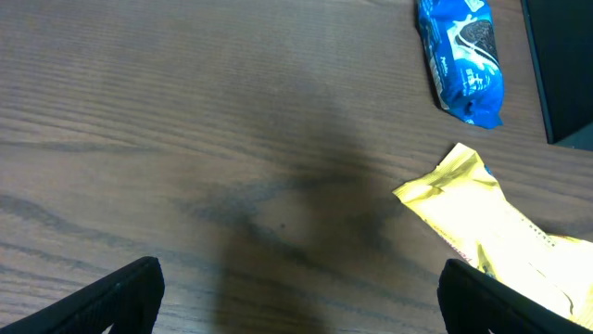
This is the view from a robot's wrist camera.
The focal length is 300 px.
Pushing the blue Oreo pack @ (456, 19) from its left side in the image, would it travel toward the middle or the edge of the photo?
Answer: the edge
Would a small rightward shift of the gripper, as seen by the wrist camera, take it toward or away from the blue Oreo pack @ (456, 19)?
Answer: toward
